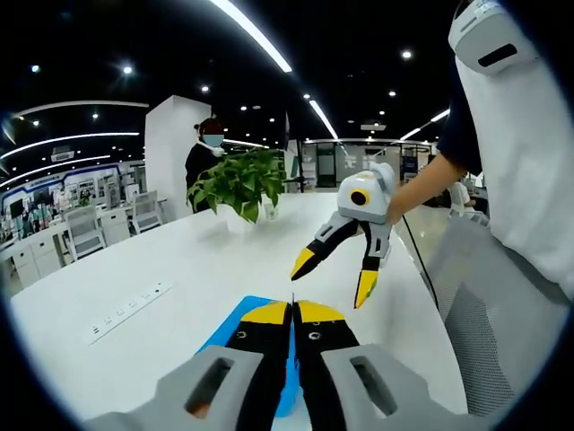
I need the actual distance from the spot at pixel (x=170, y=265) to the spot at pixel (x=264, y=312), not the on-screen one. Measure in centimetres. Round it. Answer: 52 cm
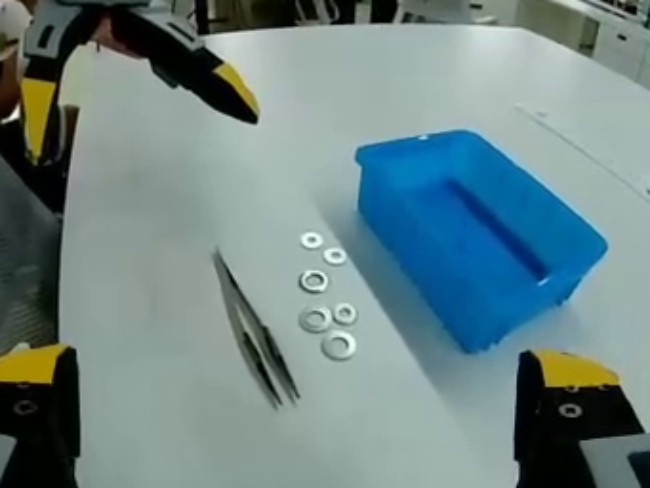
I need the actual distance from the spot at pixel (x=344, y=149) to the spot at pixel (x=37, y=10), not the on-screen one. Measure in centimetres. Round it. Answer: 30 cm
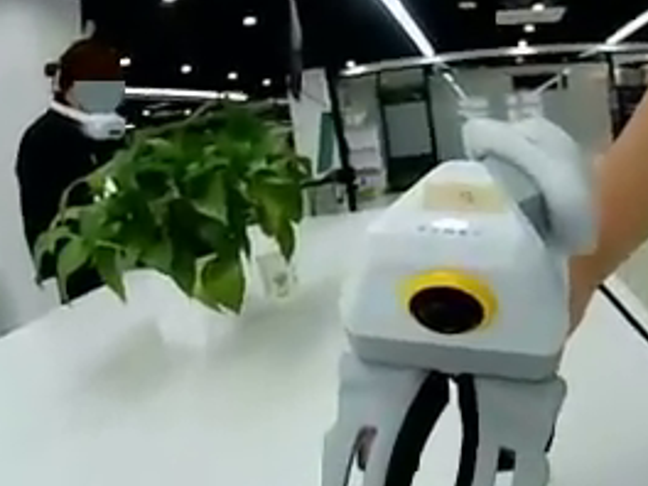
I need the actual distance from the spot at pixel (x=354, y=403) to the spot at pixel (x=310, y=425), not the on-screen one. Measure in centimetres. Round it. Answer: 29 cm
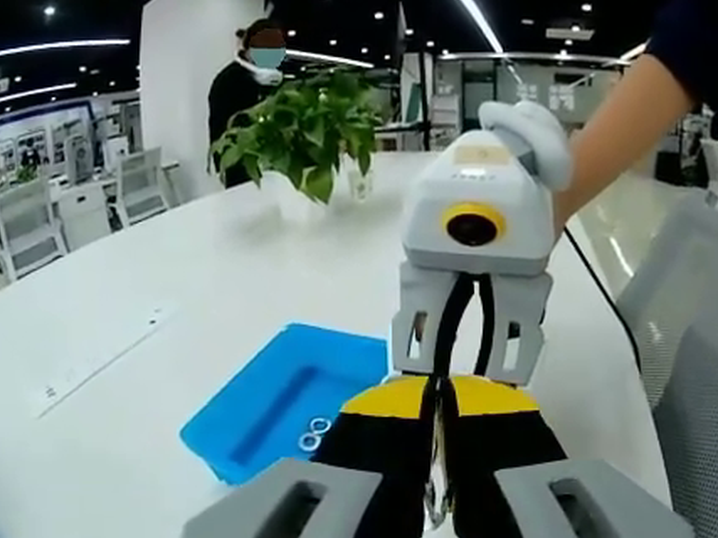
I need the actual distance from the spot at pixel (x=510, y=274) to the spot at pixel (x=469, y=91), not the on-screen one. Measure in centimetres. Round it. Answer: 561 cm
